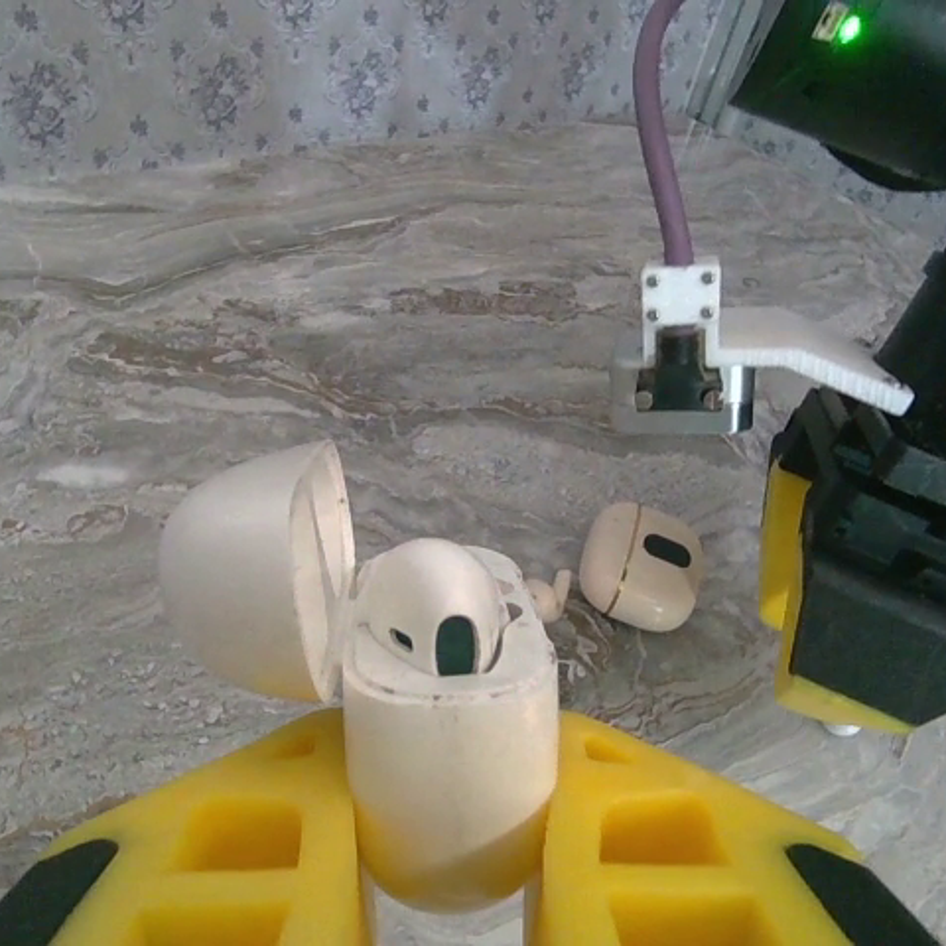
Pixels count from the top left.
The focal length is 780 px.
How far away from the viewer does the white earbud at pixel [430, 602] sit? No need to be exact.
7 cm
